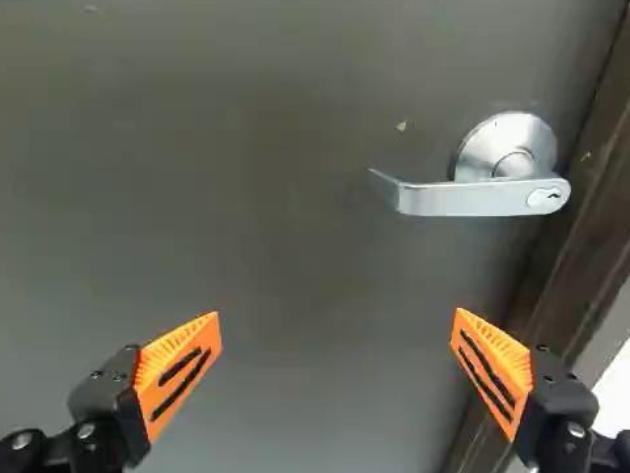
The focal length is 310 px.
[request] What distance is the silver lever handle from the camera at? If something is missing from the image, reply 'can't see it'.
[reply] 0.211 metres
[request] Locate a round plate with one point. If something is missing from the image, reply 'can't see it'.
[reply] (507,136)
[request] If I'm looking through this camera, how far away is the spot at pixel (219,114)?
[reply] 0.255 metres
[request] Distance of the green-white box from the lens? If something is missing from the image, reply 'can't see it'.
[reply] can't see it
